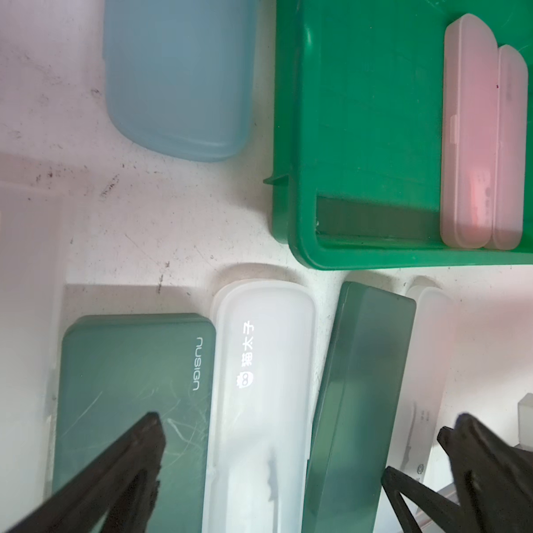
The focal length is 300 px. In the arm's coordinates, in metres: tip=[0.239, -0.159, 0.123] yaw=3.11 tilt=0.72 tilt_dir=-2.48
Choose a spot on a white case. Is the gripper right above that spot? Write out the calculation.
White case: pixel (261, 369)
Where the gripper would land: (217, 352)
Gap right in the image ≈ 0.030 m
Gap up in the image ≈ -0.016 m
Image right, in the arm's axes = (cos(yaw), sin(yaw)) = (cos(3.11), sin(3.11)) = (-1.000, 0.032)
Image up, in the arm's axes = (-sin(yaw), cos(yaw)) = (-0.032, -1.000)
Move = gap right · image right + gap up · image up = 0.030 · (-1.000, 0.032) + (-0.016) · (-0.032, -1.000) = (-0.029, 0.017) m
Goal = tip + move = (0.239, -0.159) + (-0.029, 0.017) = (0.210, -0.142) m
Length of the move = √((-0.029)² + 0.017²) = 0.034 m
Lined up (within 0.02 m)? 0.034 ≥ 0.02, so no
